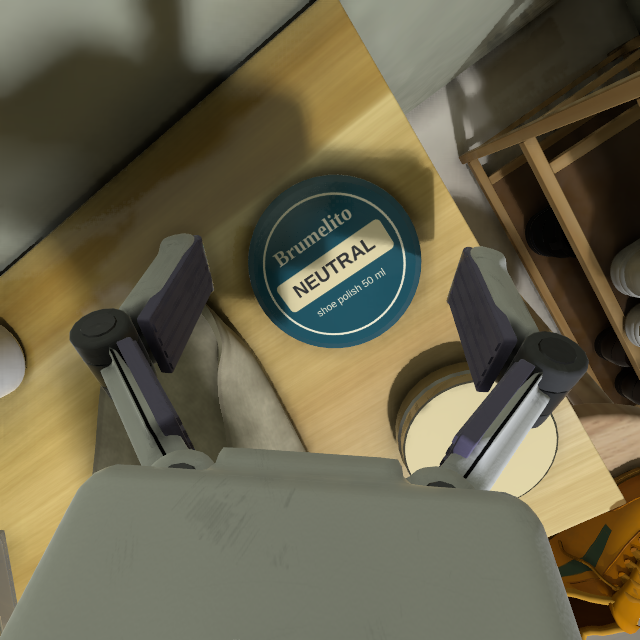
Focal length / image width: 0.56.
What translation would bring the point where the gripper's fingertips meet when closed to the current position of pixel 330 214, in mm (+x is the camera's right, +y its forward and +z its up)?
(1, 21, 27)

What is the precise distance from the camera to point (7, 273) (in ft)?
0.601

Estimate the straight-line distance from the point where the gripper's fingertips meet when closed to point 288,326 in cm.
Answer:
4.6

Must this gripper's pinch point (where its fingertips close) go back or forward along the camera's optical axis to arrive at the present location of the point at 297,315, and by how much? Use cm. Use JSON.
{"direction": "forward", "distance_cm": 3.5}

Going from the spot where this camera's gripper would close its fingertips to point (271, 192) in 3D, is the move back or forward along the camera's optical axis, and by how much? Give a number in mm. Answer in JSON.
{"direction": "forward", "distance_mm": 30}

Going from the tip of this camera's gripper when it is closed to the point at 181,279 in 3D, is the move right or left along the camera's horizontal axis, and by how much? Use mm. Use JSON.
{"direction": "left", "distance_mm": 47}

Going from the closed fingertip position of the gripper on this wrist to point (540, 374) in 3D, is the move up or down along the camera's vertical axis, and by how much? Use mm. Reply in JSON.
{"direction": "down", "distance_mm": 31}

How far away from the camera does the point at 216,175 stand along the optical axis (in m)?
0.165

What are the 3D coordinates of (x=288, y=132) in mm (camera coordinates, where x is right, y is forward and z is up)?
(-14, 158, 81)

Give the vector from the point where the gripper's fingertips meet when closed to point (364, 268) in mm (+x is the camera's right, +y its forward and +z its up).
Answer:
(16, 27, 5)

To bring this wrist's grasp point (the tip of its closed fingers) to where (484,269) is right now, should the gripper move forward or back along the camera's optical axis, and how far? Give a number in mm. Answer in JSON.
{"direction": "back", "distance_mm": 20}

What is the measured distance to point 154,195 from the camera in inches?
6.63

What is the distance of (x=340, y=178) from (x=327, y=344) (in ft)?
0.242

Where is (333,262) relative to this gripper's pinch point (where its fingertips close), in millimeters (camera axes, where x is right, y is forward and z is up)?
(2, 27, 7)

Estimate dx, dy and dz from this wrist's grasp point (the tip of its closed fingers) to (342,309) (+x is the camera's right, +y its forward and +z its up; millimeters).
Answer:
(7, 33, -13)

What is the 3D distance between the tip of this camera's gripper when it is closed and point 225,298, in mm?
68

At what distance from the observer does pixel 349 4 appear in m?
0.171

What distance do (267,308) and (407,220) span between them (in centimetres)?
7.3

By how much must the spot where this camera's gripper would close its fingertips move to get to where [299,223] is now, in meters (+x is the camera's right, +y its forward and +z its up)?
(-0.012, 0.023, 0.024)

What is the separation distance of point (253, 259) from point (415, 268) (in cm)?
7.2
